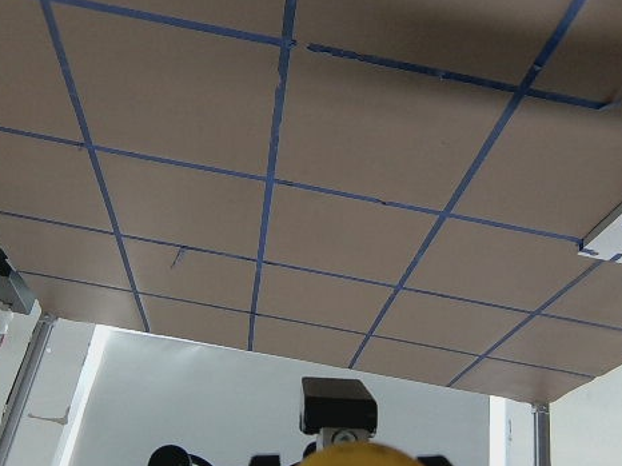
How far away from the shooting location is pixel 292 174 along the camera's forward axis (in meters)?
0.805

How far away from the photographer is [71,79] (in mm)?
704

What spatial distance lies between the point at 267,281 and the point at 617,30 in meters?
0.700

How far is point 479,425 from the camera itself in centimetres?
178.1

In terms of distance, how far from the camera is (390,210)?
2.775 ft

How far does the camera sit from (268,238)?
962mm

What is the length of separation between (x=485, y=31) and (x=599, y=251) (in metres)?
0.418

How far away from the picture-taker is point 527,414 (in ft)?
5.448

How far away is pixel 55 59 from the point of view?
0.679 meters

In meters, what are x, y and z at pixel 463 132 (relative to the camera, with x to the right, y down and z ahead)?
(0.169, -0.111, 0.690)

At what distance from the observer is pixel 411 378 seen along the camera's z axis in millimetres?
1460

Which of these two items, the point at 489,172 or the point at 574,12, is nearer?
the point at 574,12

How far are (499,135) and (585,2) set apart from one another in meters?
0.182

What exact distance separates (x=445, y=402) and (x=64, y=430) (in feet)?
4.650

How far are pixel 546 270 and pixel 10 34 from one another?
0.768 m

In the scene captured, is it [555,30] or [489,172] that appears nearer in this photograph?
[555,30]

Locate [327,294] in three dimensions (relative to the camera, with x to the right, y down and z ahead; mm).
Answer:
(30, 111, 1114)

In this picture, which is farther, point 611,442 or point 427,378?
point 611,442

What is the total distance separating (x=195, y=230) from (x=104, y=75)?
330mm

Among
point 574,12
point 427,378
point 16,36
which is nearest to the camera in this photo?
point 574,12

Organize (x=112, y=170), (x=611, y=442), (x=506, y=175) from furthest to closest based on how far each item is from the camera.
(x=611, y=442), (x=112, y=170), (x=506, y=175)

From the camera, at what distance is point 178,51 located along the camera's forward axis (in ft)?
2.113

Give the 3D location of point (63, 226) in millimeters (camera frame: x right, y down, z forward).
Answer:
(-410, -11, 1023)
